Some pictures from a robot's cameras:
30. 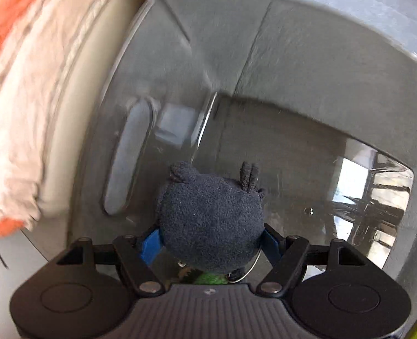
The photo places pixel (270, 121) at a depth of twenty-one centimetres.
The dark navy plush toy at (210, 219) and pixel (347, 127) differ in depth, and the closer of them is the dark navy plush toy at (210, 219).
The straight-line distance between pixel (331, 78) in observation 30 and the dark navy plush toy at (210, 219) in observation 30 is twenty-one centimetres.
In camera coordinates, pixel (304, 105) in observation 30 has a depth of twenty centimetres.
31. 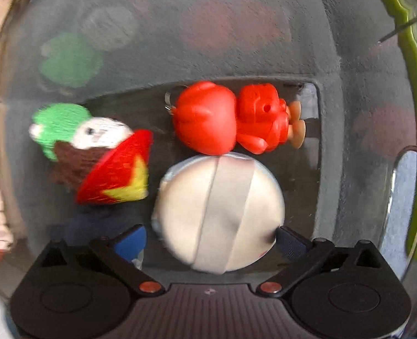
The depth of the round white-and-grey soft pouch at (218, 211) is twelve centimetres.
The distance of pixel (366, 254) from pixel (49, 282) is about thirteen centimetres.
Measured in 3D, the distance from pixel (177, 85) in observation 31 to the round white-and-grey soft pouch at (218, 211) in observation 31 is fourteen centimetres.
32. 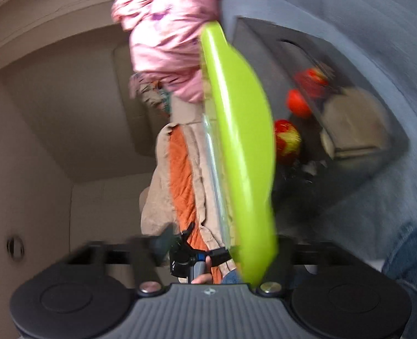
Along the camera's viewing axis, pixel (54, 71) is one hundred fifty-seven centimetres out.
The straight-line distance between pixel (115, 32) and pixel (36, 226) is two hundred seventy-seven centimetres.
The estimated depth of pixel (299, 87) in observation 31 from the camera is eighteen centimetres.
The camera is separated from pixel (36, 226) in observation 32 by two hundred sixteen centimetres.
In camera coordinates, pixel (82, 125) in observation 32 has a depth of two hundred thirty-seven centimetres.
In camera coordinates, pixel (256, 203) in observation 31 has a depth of twelve centimetres.
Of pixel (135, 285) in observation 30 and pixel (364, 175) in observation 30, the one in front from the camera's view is pixel (135, 285) in observation 30.
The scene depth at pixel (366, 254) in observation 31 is seven centimetres.
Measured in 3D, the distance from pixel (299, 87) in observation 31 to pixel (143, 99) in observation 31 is sixteen centimetres.
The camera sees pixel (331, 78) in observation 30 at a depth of nineteen centimetres.
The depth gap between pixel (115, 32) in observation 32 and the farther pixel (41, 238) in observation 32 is seventy-one centimetres.
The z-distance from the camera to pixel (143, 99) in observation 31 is twenty-one centimetres.
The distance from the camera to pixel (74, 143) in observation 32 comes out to two hundred fifty-nine centimetres.
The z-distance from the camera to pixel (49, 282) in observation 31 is five centimetres.
